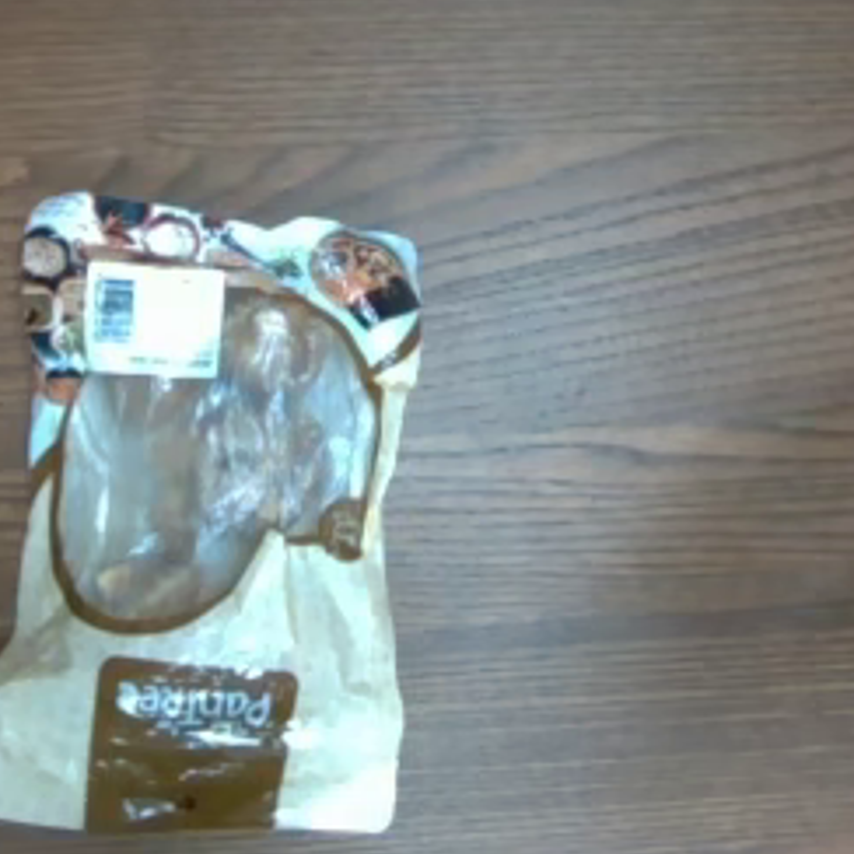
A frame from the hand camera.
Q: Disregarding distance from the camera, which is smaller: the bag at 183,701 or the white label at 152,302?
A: The white label.
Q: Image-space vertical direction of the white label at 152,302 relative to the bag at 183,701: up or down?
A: Up.
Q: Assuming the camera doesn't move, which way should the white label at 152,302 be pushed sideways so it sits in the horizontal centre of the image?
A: Right.
